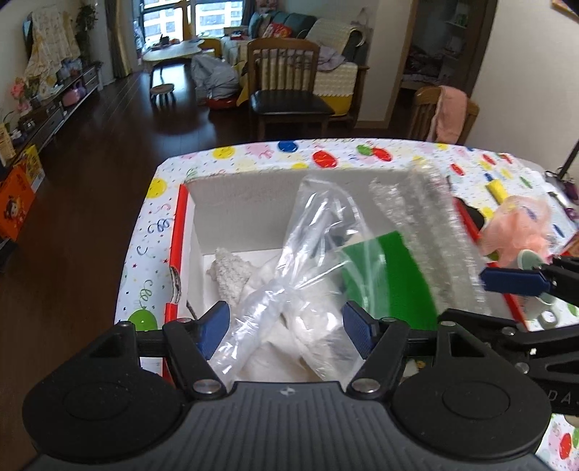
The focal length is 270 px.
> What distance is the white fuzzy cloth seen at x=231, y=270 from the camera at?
The white fuzzy cloth seen at x=231, y=270 sits about 26.6 cm away.
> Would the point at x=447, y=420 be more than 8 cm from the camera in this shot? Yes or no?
no
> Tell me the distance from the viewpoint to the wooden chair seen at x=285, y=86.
Depth: 149.5 cm.
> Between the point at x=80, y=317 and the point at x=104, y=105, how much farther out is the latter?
That's about 146.5 cm.
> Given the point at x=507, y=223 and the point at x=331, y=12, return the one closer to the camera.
The point at x=507, y=223, it seems.
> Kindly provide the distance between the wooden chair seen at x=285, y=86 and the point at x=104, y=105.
They're about 239.5 cm apart.
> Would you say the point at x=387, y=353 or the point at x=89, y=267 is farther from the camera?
That would be the point at x=89, y=267.
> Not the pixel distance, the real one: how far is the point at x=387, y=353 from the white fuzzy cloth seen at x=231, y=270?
Looks like 21.2 cm.
